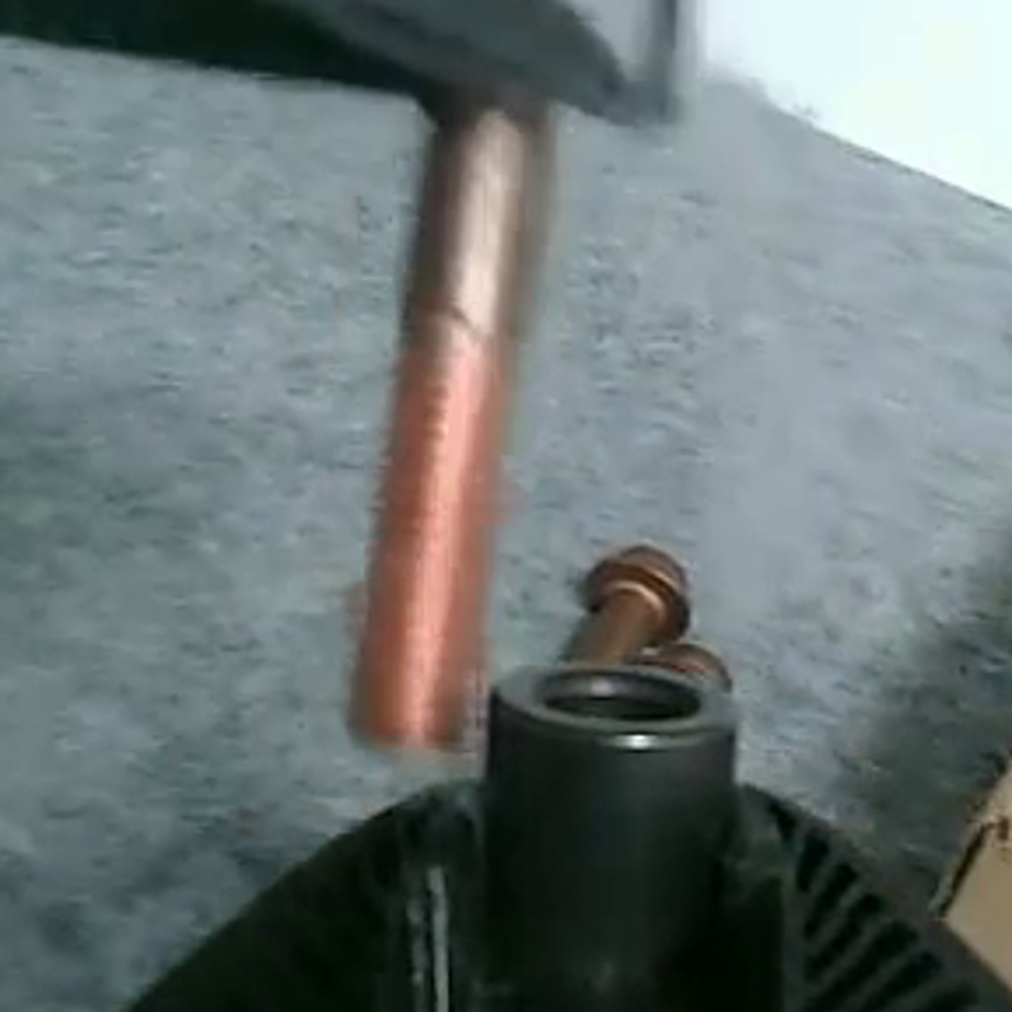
How long is the tilted bolt from one end to the other, in centimeters? Round it.
About 5 cm

Tell me the distance from the viewpoint to the sleeve. In centimeters, please. Round it.
About 11 cm

